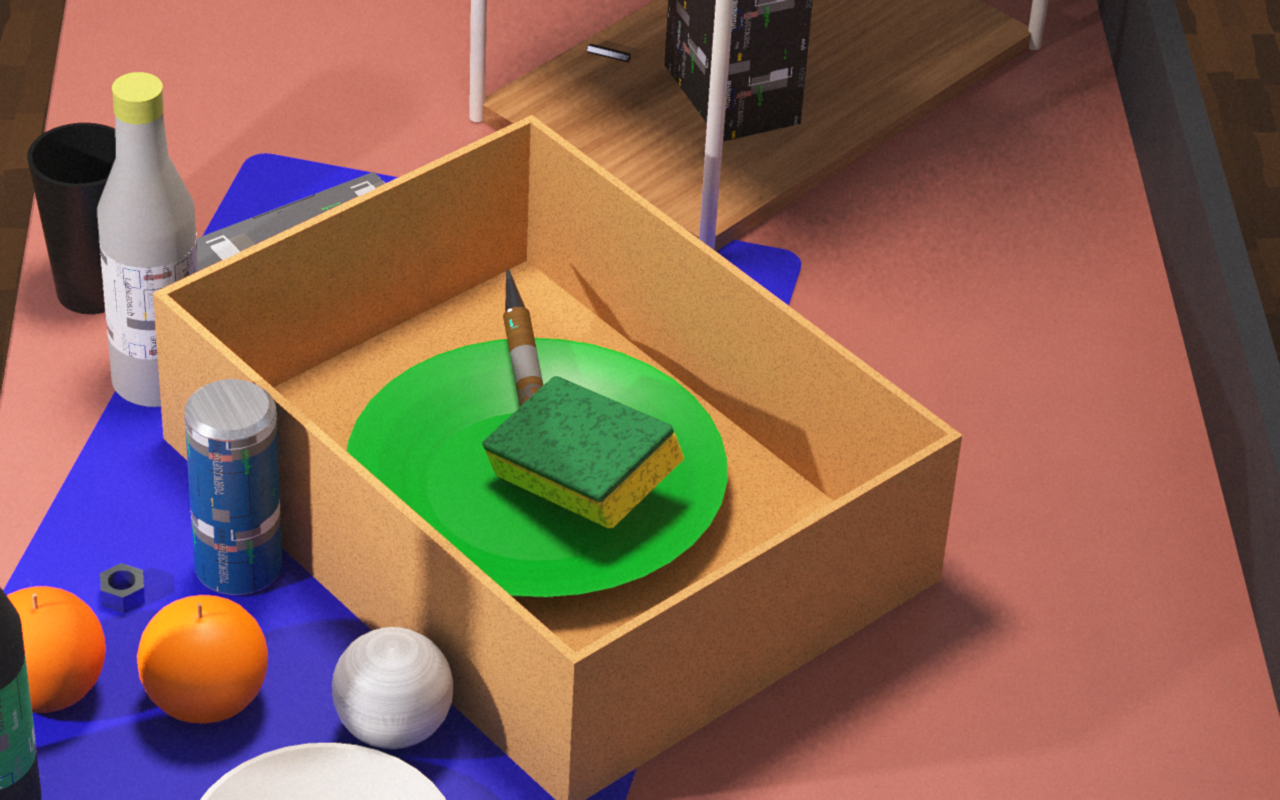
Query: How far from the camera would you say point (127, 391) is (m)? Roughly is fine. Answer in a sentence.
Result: Point (127, 391) is at a depth of 2.1m.
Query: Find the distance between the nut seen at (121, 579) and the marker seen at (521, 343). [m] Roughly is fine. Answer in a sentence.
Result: Going straight from the nut seen at (121, 579) to the marker seen at (521, 343) covers 0.3m.
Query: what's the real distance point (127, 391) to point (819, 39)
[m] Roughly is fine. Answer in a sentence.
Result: The vector from point (127, 391) to point (819, 39) has a length of 0.6m.
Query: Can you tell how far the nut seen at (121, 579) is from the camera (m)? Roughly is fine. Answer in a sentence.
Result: The z-distance from the camera to the nut seen at (121, 579) is 1.9m.
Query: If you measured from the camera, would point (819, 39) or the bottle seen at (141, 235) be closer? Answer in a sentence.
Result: Between point (819, 39) and the bottle seen at (141, 235), the one more in the foreground is the bottle seen at (141, 235).
